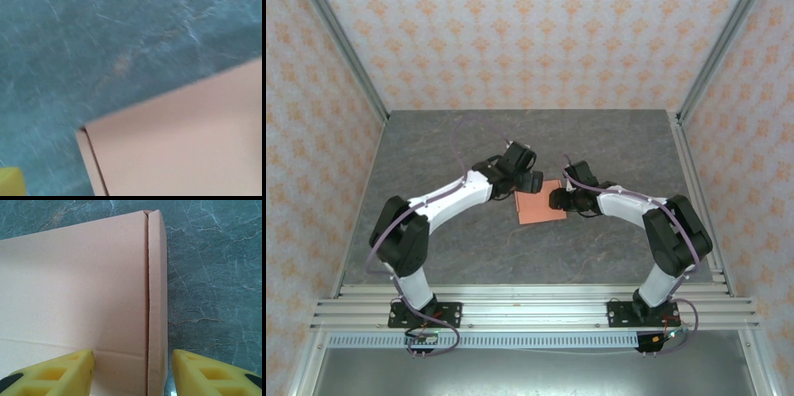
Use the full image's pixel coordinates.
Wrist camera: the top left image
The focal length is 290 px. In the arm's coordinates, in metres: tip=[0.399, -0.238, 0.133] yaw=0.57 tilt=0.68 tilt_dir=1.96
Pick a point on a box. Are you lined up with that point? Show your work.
Box: pixel (209, 147)
Going straight down, the gripper lands at: (133, 162)
Offset right in the image ≈ 0.045 m
Offset up in the image ≈ 0.008 m
Image right, in the arm's axes = (cos(yaw), sin(yaw)) = (cos(0.57), sin(0.57)) = (0.842, 0.540)
Image up, in the arm's axes = (-sin(yaw), cos(yaw)) = (-0.540, 0.842)
Move = offset right × image right + offset up × image up = 0.045 × (0.842, 0.540) + 0.008 × (-0.540, 0.842) = (0.034, 0.031) m
Target = tip + move = (0.399, -0.238) + (0.034, 0.031) = (0.433, -0.207) m
Length of the move = √(0.034² + 0.031²) = 0.046 m
Lined up (within 0.02 m)? 0.046 ≥ 0.02, so no
